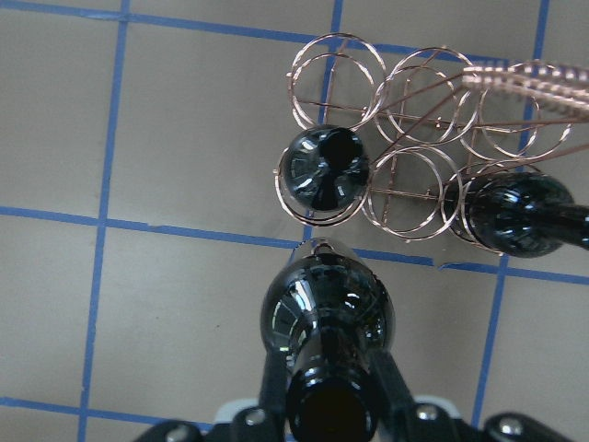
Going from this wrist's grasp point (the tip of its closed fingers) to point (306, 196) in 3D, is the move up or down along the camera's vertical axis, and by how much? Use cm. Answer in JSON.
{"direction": "up", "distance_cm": 7.7}

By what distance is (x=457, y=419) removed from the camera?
0.379 feet

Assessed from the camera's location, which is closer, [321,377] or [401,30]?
[321,377]

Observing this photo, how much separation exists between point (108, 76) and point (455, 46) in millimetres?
403

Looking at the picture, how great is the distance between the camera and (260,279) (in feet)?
1.680

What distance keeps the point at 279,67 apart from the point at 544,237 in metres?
0.330

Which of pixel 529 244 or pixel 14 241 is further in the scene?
pixel 14 241

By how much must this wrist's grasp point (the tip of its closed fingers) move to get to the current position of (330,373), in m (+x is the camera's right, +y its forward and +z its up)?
(-0.001, -0.026, 0.011)

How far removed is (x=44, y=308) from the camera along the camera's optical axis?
0.517 m

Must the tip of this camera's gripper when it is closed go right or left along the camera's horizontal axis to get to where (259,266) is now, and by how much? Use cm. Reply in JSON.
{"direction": "left", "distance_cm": 6.0}

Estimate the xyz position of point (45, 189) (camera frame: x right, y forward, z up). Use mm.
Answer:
(-303, 505, 35)

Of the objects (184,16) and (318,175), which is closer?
(318,175)

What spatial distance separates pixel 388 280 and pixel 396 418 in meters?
0.400

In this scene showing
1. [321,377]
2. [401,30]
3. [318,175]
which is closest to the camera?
[321,377]

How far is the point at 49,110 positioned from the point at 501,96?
0.527 meters

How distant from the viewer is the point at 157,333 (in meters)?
0.518

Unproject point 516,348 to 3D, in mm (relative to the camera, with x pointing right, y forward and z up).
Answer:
(264, 517, -159)

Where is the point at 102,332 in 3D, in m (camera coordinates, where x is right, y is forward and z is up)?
(-0.241, 0.519, -0.140)

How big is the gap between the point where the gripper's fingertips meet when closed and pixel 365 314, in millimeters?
69

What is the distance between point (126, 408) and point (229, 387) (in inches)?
5.19

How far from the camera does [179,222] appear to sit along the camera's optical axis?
1.664ft

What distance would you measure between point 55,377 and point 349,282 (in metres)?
0.467

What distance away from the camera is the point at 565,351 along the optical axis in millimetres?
517

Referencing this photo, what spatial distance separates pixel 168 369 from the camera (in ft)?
1.712

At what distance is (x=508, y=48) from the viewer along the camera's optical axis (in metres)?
0.489

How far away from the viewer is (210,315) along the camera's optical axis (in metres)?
0.516

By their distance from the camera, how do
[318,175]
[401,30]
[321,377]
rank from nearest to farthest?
[321,377] → [318,175] → [401,30]
